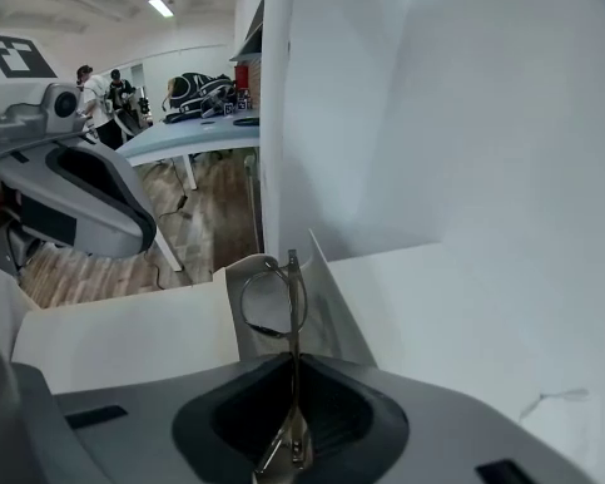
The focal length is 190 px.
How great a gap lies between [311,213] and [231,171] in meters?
2.015

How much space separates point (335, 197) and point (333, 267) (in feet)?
0.890

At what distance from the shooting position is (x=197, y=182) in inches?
74.59

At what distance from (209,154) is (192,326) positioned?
2960 mm

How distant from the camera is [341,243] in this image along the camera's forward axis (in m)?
0.545

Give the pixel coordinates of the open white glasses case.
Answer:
(336, 304)

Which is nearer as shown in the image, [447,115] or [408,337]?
[408,337]

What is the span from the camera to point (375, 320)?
0.158 m

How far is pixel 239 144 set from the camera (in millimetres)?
705

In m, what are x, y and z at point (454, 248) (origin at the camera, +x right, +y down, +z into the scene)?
(0.216, 0.006, 0.228)

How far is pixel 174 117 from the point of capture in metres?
0.885

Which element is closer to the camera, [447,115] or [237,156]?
[447,115]

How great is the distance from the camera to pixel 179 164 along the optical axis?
7.353ft

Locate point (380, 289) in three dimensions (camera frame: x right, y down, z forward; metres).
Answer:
(0.081, 0.048, 0.184)

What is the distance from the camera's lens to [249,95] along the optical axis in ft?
3.785

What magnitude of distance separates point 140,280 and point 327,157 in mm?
1350

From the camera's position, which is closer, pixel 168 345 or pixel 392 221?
pixel 168 345

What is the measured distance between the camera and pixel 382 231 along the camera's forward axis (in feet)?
1.245
